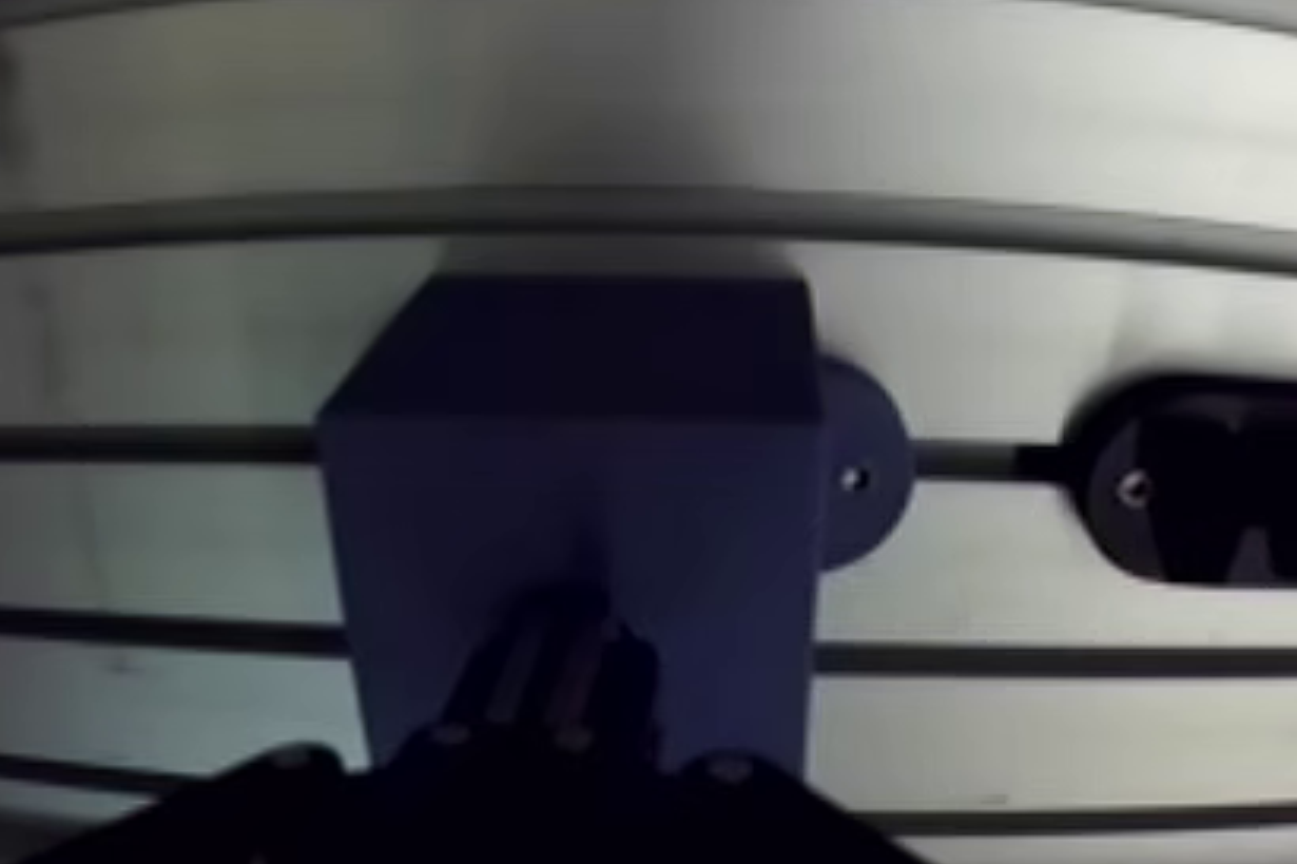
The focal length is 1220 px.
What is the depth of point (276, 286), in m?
0.227
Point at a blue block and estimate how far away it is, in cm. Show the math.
Location: (570, 432)
Opposite edges: (331, 514), (818, 525)
Span in the image = sqrt((818 - 331)^2 + (525 - 514)^2) = 487 px
True span ≈ 7.3 cm
Depth = focal length * true span / span in the image = 1220 * 7.3 / 487 = 18.3 cm
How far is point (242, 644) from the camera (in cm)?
27.0
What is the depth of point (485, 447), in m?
0.169
